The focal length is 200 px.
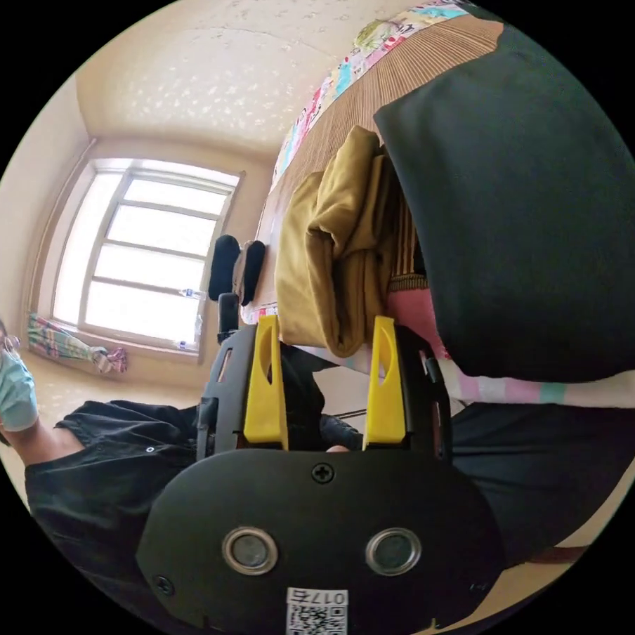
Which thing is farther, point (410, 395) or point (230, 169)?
point (230, 169)

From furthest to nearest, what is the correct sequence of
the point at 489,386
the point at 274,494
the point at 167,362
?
the point at 167,362 > the point at 489,386 > the point at 274,494

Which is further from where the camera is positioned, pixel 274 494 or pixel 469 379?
pixel 469 379

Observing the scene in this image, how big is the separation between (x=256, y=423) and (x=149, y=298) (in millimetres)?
2345

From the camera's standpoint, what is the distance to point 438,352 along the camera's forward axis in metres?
0.160

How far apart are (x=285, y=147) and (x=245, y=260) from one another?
3.861ft

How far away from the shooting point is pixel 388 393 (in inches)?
2.80

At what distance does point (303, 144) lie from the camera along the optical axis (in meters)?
0.753

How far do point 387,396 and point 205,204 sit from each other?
255.7cm

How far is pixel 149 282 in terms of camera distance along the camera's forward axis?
1.623 metres

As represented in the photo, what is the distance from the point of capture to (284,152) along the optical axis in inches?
48.41

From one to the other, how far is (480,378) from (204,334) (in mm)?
2077

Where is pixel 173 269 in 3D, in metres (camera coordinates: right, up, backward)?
(-1.512, 0.511, -1.725)

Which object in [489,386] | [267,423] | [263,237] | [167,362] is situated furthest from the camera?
[167,362]

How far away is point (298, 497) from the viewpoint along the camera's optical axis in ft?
0.122

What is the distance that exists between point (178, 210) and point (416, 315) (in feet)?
8.371

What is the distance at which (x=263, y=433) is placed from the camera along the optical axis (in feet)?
0.196

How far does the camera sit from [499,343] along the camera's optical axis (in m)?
0.078

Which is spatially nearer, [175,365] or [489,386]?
[489,386]

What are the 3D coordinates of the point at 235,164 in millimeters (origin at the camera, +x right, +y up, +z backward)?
(-918, 1699, -1705)

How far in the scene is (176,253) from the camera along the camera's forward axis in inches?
67.78

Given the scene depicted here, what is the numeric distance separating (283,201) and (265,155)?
5.302ft

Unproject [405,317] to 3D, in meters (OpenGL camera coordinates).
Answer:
(0.091, 0.001, -0.190)
